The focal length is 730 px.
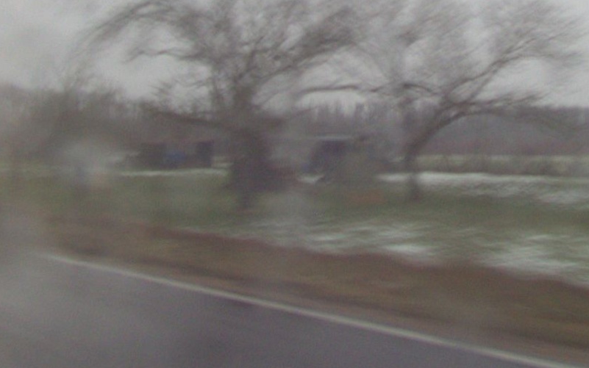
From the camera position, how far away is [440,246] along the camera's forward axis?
15.8m

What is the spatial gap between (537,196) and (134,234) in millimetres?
23419

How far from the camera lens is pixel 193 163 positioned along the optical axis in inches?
2301

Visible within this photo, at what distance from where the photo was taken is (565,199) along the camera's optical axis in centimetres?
3235

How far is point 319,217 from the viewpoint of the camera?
2305cm

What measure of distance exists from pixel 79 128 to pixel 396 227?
61771 mm

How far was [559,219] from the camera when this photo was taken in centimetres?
2255

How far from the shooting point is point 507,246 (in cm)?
1603

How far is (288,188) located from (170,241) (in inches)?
747

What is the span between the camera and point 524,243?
16.4 meters

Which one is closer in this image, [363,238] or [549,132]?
[363,238]

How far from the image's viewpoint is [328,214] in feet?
76.9

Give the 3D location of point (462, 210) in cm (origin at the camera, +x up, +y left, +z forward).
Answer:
(-90, -601, 2582)

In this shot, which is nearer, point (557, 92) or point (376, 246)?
point (376, 246)

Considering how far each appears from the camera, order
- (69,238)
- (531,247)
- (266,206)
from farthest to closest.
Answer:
(266,206) > (531,247) > (69,238)

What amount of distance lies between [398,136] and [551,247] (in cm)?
1522

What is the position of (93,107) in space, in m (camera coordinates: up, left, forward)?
(7.59, 20.11, 74.87)

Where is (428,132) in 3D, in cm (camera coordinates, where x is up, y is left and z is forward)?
(202, -541, 2906)

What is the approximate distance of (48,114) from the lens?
75.1m

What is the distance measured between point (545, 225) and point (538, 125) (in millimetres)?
7943

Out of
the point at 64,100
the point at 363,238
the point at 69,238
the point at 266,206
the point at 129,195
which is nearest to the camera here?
the point at 69,238

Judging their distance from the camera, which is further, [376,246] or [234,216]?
[234,216]

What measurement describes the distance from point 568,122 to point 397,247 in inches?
496
